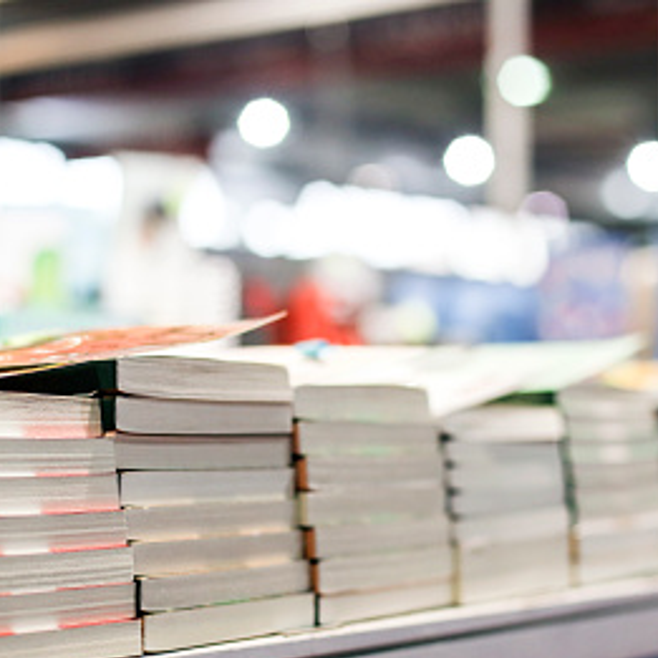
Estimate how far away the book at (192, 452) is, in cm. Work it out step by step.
Endpoints: (114, 452), (291, 452)
Real size ≈ 17.5 cm
Size in pixels = 291 − 114 = 177 px
Focal length ≈ 1250 px
Depth = focal length × real size / size in pixels = 1250 × 17.5 / 177 = 123.6 cm
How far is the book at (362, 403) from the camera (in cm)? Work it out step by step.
Endpoints: (293, 403), (429, 403)
Real size ≈ 15.0 cm
Size in pixels = 429 − 293 = 136 px
Depth = focal length × real size / size in pixels = 1250 × 15.0 / 136 = 137.9 cm
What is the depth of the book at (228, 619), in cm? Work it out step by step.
Endpoints: (142, 635), (314, 611)
Real size ≈ 17.0 cm
Size in pixels = √((314 − 142)² + (635 − 611)²) = 174 px
Depth = focal length × real size / size in pixels = 1250 × 17.0 / 174 = 122.1 cm
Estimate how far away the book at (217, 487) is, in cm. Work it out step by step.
Endpoints: (119, 489), (293, 486)
Real size ≈ 17.3 cm
Size in pixels = √((293 − 119)² + (489 − 486)²) = 174 px
Depth = focal length × real size / size in pixels = 1250 × 17.3 / 174 = 124.3 cm
